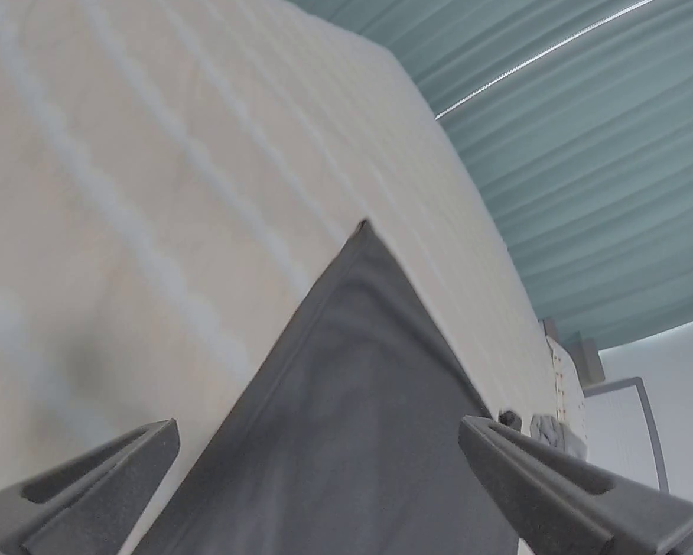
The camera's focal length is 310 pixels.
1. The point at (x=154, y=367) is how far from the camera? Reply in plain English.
The point at (x=154, y=367) lies at roughly 12.5 centimeters from the camera.
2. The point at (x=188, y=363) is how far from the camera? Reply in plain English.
The point at (x=188, y=363) lies at roughly 14.0 centimeters from the camera.
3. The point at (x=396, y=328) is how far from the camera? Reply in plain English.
The point at (x=396, y=328) lies at roughly 29.3 centimeters from the camera.
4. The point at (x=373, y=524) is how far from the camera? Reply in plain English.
The point at (x=373, y=524) lies at roughly 18.8 centimeters from the camera.
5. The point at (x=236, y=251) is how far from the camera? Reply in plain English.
The point at (x=236, y=251) lies at roughly 18.6 centimeters from the camera.
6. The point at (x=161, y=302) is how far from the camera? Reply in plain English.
The point at (x=161, y=302) lies at roughly 13.8 centimeters from the camera.
